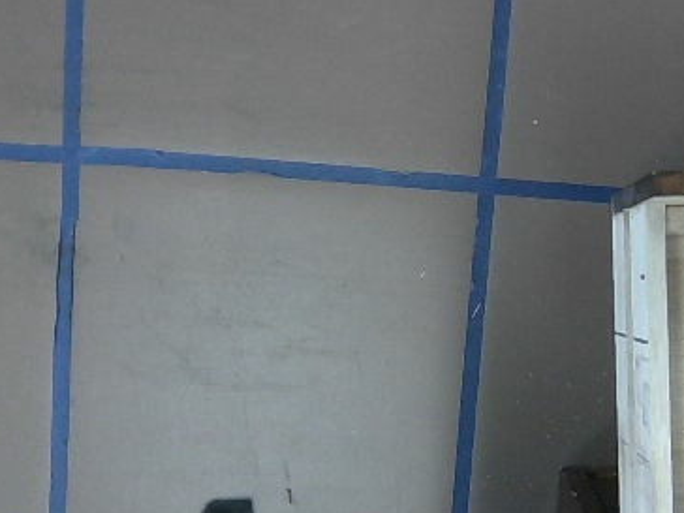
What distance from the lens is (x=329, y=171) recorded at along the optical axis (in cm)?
51.1

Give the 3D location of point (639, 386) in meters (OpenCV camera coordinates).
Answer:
(0.128, 0.056, 0.364)

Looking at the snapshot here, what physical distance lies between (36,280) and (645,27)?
0.38m

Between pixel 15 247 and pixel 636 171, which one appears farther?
pixel 15 247

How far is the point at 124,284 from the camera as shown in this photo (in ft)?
1.73

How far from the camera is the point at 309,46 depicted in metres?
0.51

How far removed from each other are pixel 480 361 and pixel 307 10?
22.3 centimetres

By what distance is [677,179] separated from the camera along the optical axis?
0.32 meters

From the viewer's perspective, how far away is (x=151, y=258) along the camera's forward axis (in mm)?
525

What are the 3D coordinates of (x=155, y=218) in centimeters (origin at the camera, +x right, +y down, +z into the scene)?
(-10.6, -2.1, 52.3)

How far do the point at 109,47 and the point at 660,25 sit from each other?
1.022ft

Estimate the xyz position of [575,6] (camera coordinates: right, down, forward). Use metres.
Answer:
(0.132, -0.142, 0.491)

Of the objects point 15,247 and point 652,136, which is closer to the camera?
point 652,136

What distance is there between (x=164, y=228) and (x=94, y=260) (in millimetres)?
44

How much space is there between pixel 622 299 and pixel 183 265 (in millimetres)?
254

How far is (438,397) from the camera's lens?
20.14 inches

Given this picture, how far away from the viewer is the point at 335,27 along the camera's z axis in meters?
0.51

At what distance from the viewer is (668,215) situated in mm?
339

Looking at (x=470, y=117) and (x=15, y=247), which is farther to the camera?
(x=15, y=247)

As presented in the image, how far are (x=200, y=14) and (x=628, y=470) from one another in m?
0.34

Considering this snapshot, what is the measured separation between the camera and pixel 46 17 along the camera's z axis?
52.3 cm
